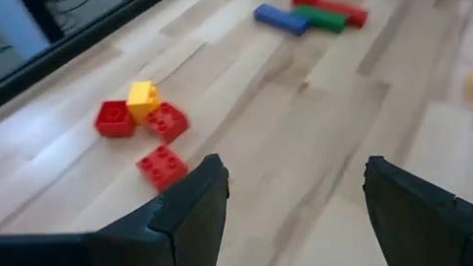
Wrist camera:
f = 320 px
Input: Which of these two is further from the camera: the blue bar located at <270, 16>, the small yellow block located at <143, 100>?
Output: The blue bar.
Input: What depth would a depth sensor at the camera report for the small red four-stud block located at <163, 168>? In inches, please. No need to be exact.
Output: Approx. 11 inches.
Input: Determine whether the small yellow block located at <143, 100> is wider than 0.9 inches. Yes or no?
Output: Yes.
